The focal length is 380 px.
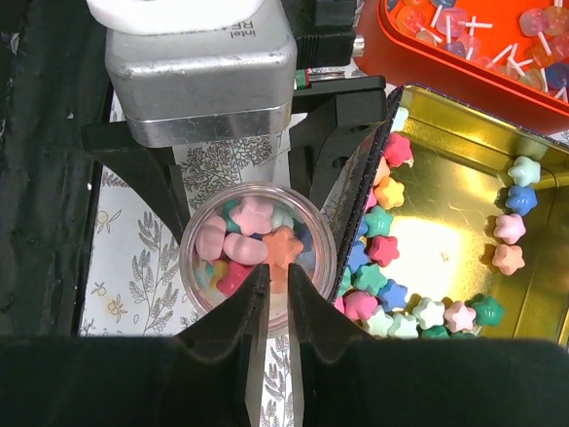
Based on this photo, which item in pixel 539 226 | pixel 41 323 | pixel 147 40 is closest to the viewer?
pixel 147 40

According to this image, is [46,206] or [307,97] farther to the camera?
[46,206]

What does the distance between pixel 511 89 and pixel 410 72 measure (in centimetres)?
6.7

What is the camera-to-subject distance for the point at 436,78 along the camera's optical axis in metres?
0.27

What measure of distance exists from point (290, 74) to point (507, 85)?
23.2cm

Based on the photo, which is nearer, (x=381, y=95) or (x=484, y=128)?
(x=381, y=95)

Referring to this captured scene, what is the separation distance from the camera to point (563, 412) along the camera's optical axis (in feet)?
0.10

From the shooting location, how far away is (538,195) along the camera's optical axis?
0.31 metres

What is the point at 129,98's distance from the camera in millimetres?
81

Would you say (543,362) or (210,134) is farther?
(210,134)

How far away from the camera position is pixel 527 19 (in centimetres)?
31.2

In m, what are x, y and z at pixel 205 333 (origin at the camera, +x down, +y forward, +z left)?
(0.025, 0.080, 0.017)

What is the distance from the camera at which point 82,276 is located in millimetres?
266

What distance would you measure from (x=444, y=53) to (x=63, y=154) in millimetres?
266

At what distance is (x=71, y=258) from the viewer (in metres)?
0.27

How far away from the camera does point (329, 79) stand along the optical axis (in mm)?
145

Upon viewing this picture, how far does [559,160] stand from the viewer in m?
0.28

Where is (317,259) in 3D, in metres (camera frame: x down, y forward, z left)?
(0.020, 0.167, -0.014)

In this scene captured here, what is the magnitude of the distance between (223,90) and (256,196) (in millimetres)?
113

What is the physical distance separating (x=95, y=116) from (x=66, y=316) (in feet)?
0.47

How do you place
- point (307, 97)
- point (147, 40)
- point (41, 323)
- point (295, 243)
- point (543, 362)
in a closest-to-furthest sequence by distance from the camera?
point (543, 362) < point (147, 40) < point (307, 97) < point (295, 243) < point (41, 323)

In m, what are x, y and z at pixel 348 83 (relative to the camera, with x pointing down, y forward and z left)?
(-0.049, 0.145, -0.024)

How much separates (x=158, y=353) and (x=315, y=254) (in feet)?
0.43
